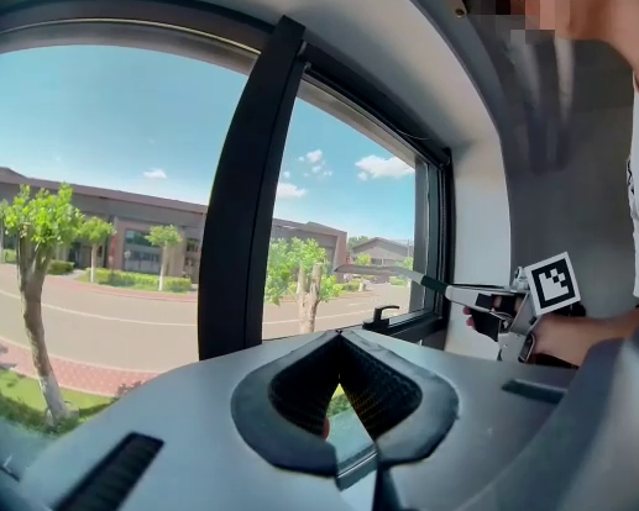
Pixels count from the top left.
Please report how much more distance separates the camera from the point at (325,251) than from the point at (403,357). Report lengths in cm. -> 48.9 cm
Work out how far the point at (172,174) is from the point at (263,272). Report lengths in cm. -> 28.5 cm
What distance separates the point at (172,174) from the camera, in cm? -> 32.2 cm
